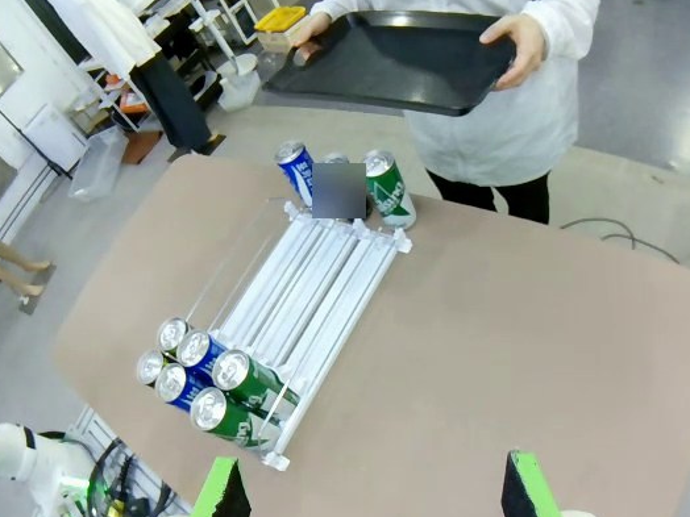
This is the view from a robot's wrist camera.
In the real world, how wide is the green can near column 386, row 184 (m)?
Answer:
0.052m
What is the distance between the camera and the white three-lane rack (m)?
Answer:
0.728m
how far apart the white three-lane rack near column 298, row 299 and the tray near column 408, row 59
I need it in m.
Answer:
0.392m
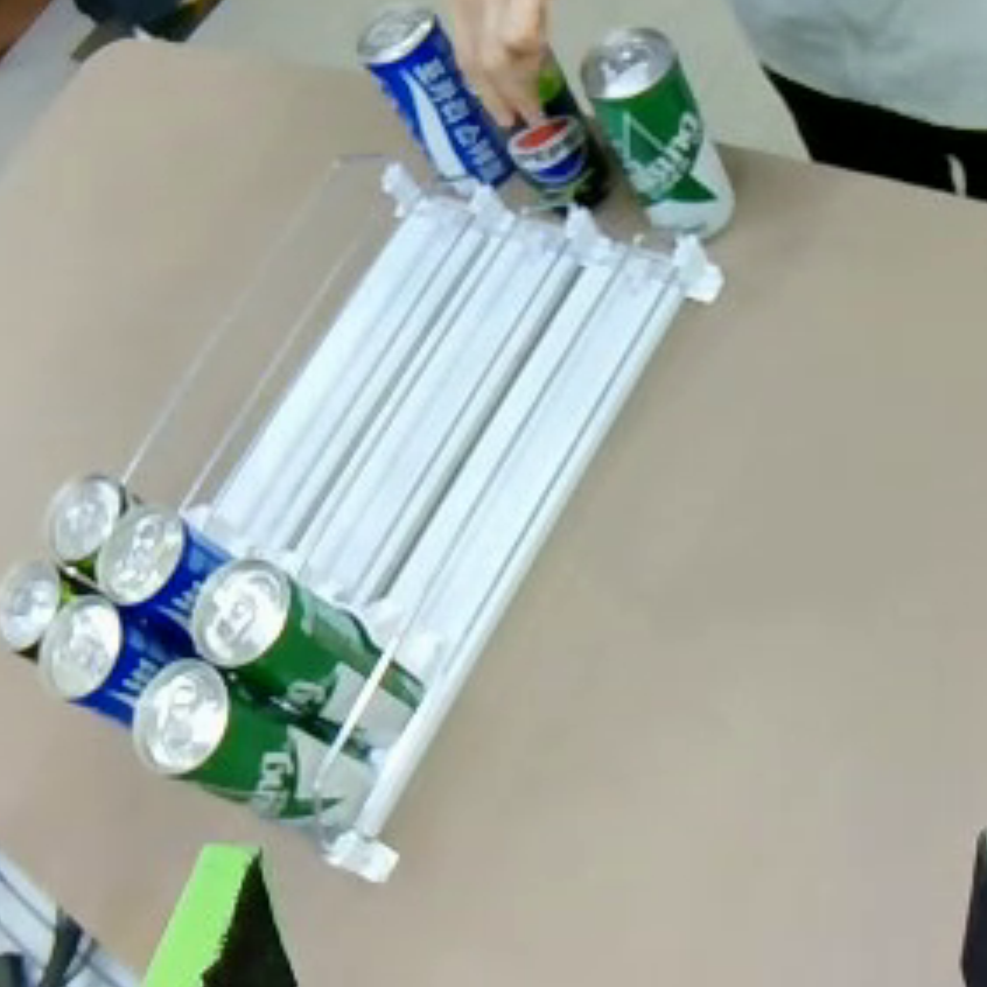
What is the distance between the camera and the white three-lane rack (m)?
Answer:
0.747m
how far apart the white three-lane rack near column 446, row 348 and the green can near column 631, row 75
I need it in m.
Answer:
0.206m
